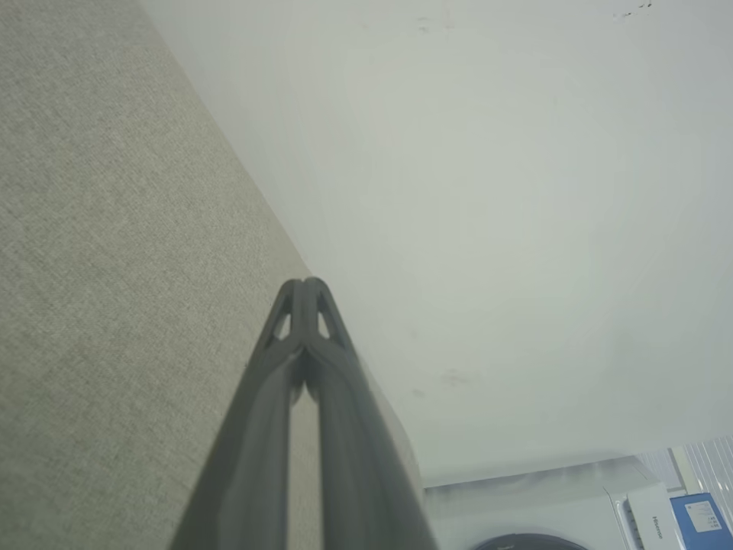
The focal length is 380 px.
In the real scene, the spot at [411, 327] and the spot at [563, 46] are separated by 53 cm, point to point.
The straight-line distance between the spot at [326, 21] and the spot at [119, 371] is 49 cm.
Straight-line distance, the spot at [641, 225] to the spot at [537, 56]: 37 cm.
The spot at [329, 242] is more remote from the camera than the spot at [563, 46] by 16 cm.
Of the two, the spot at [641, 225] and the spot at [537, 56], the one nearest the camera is the spot at [537, 56].
